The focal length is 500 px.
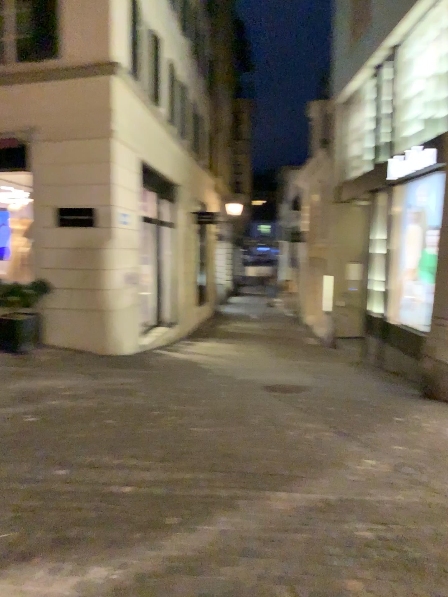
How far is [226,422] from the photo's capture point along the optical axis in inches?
195

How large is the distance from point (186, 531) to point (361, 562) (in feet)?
2.96

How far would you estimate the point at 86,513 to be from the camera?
285 cm

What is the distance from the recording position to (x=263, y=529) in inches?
107

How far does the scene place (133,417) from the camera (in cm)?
495

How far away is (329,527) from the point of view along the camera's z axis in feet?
9.09

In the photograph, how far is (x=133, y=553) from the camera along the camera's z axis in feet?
7.97

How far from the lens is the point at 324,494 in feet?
10.6

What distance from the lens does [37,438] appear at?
13.8ft

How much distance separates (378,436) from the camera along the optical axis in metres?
4.61

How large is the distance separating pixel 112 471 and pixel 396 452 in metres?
2.34

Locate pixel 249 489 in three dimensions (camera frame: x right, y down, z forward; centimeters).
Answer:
(17, 130, 326)

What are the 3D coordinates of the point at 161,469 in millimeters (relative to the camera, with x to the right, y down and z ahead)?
(-450, 1284, 3609)

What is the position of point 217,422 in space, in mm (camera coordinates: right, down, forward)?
(-60, 1295, 4945)
